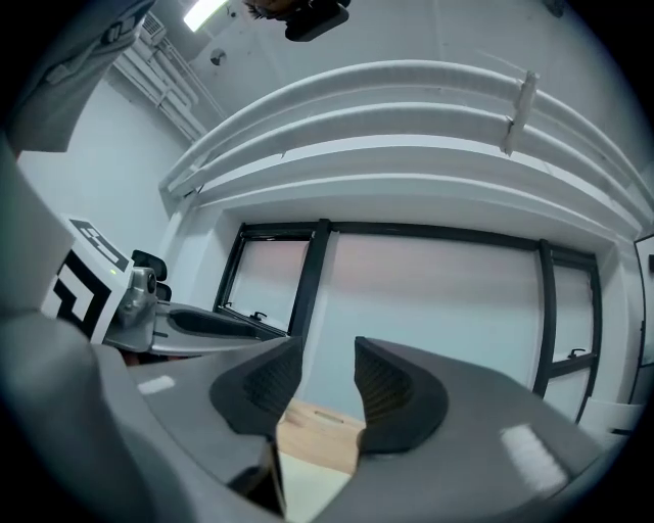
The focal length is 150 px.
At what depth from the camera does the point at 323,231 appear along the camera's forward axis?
1070 mm

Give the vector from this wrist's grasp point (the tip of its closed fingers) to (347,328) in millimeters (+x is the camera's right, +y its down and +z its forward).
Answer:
(139, 358, 791)

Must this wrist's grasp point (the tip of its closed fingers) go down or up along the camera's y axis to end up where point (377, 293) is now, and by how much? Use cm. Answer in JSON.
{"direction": "down", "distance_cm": 14.3}

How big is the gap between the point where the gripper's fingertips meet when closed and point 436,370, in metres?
0.079

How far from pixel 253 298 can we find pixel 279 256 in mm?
416

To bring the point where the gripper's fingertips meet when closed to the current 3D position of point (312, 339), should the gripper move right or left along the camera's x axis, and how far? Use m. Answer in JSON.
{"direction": "left", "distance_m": 0.085}

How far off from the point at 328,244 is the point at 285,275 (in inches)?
15.71

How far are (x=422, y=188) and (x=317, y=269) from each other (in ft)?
2.523

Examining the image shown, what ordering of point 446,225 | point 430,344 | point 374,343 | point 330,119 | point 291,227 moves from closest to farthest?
point 374,343, point 330,119, point 430,344, point 446,225, point 291,227

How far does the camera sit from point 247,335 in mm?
160

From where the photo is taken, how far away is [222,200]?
1.292 metres

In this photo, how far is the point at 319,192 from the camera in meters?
0.861

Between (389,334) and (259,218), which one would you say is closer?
(389,334)

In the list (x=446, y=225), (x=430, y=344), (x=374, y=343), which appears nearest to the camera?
(x=374, y=343)

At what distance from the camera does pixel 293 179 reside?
1.029 m

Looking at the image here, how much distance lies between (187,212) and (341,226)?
1787 mm

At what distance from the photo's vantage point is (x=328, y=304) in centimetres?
98.5

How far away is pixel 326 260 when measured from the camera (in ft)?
3.549

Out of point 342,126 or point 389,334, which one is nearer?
point 342,126

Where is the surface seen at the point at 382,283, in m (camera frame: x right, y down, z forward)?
(0.347, 0.135, 0.913)

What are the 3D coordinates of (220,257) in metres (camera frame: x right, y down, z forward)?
(-0.981, -0.034, 1.263)

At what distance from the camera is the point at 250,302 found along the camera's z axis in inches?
47.30

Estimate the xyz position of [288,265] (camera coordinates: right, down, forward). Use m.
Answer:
(-0.290, 0.027, 1.164)

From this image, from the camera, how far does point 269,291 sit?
1.162 m

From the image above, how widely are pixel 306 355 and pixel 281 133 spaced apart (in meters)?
1.341

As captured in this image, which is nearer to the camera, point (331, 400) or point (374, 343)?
point (374, 343)

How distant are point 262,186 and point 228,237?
588 millimetres
